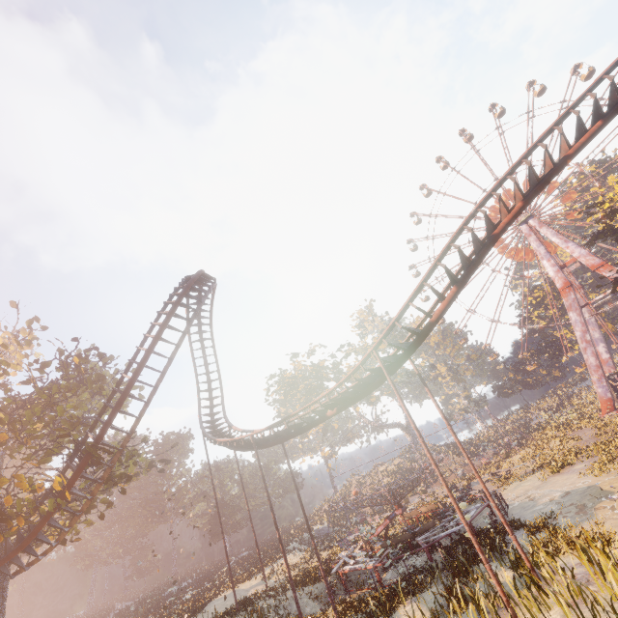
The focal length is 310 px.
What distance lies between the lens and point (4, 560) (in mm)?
15719

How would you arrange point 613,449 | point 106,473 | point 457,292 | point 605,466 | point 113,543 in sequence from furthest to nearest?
point 113,543, point 613,449, point 605,466, point 106,473, point 457,292

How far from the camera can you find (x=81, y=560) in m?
68.0

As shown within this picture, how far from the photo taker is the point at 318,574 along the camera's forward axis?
22.0m

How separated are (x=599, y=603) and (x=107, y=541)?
106 m

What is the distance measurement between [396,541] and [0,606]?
21612mm

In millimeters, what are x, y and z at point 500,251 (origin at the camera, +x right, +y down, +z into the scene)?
(32508, -9744, 52406)

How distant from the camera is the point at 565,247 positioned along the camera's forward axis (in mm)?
42531

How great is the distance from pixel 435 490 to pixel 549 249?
3806 centimetres

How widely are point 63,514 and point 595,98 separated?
30.2m

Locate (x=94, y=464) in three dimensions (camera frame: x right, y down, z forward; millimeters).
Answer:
(-11853, 8603, 17047)

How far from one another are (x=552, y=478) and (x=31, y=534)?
32441 mm

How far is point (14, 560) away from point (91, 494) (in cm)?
463

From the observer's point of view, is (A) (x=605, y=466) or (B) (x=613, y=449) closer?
(A) (x=605, y=466)

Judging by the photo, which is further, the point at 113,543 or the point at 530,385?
the point at 113,543

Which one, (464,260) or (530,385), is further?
(530,385)

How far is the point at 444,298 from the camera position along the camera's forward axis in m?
12.6

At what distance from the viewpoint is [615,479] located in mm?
17359

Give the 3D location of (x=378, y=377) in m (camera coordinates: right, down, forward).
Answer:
(3.43, 3.39, 15.37)

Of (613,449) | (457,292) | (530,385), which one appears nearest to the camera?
(457,292)

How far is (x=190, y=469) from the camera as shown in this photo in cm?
7375

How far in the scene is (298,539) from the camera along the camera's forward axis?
137ft

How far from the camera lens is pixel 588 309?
44.8m
